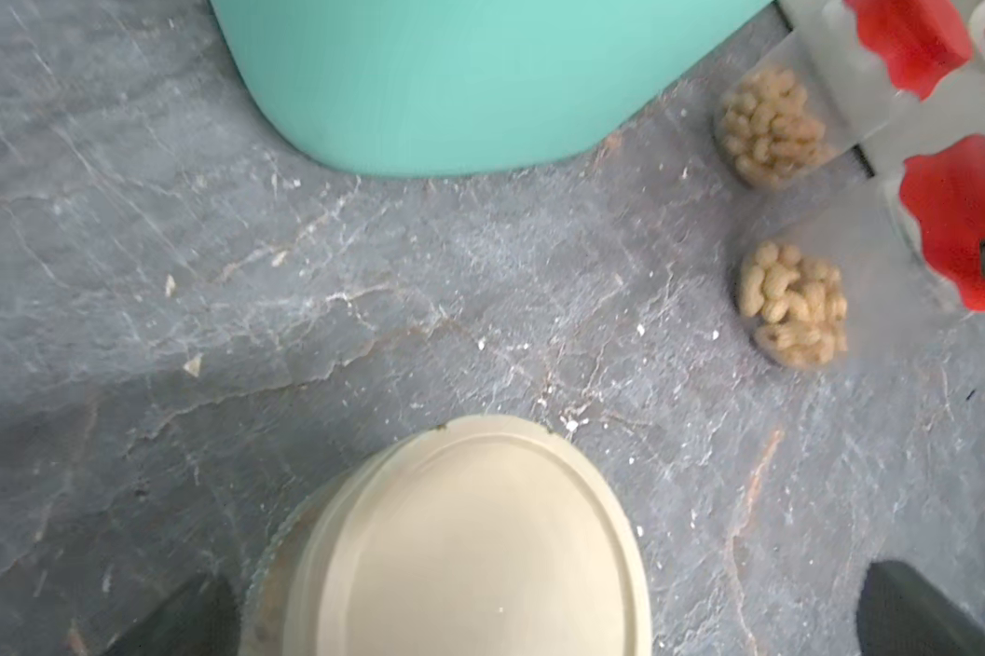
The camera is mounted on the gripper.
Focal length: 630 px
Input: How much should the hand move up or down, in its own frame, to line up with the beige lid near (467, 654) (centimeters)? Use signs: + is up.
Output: -3.0
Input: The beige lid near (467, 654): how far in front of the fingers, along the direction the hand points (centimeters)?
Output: 1.3
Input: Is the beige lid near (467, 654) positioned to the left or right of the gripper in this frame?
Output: left
